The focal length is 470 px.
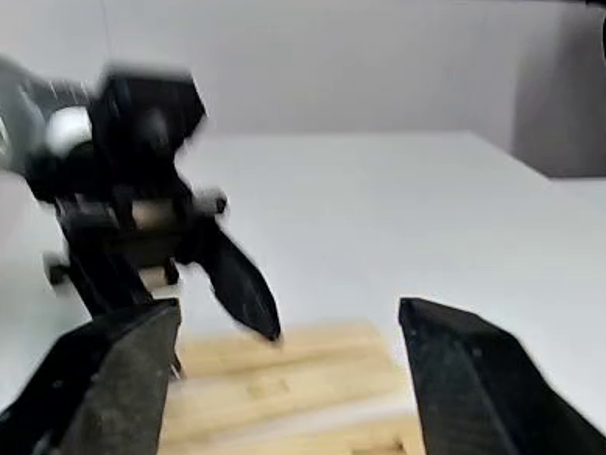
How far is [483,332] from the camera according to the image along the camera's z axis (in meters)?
0.07

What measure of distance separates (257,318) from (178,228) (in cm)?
6.5

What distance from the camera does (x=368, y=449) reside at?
0.907ft

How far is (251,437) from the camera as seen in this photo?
0.28 meters

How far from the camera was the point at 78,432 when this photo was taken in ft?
0.19

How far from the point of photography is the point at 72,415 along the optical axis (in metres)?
0.06

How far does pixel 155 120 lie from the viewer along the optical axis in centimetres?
21.6

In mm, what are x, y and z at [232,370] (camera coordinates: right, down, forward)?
(-51, 104, 337)

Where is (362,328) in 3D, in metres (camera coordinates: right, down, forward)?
(0.049, 0.084, 0.384)

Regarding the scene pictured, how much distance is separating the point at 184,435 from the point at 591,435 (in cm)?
27.3

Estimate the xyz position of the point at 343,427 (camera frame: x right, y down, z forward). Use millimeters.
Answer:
(26, 129, 291)

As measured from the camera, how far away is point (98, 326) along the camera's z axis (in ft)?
0.25

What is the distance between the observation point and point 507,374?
63mm

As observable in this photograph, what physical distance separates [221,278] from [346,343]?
0.526ft

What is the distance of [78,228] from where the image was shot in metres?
0.23

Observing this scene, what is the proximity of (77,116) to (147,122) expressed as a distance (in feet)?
0.26

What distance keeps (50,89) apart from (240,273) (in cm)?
15.6

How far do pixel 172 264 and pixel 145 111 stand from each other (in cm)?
8.5
